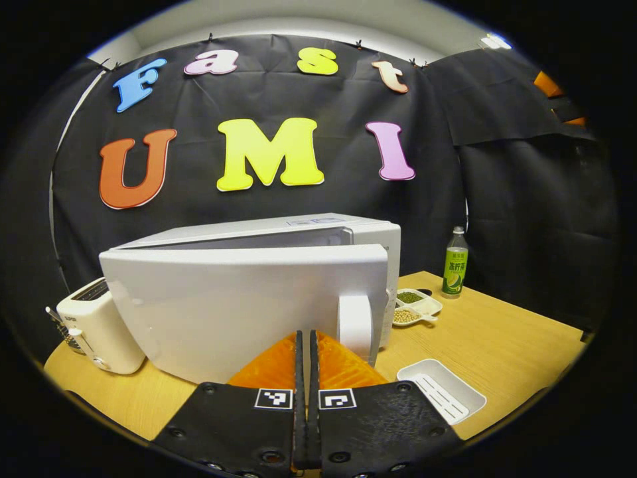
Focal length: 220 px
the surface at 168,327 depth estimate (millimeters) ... 150
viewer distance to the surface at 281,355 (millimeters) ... 105
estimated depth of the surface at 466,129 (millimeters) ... 679
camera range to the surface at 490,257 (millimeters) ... 702
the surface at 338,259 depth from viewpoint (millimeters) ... 137
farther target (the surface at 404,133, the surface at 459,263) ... surface at 404,133
